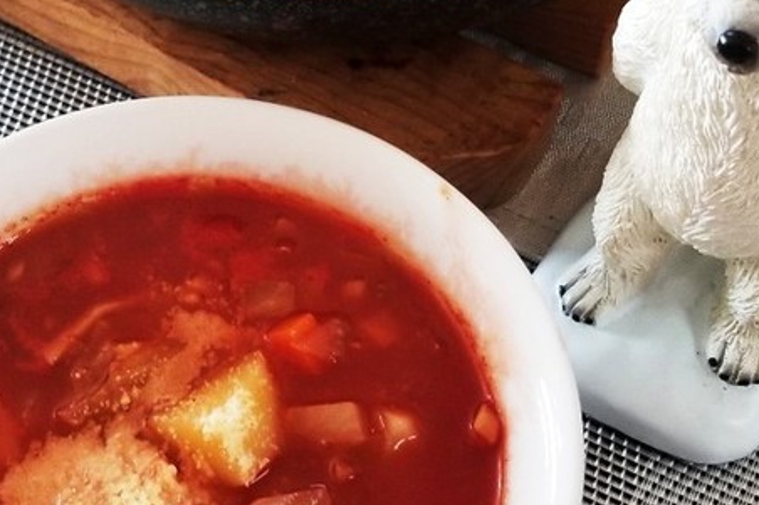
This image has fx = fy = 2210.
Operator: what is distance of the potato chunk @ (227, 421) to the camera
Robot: Looks like 0.341 meters.
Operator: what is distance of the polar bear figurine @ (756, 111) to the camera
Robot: Looks like 0.328 meters.
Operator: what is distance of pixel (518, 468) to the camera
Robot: Looks like 0.337 meters.
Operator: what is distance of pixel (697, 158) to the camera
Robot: Looks like 0.339 meters.
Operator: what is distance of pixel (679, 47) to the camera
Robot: Looks like 0.334 meters.
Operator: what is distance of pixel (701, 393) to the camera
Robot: Looks like 0.375 meters.
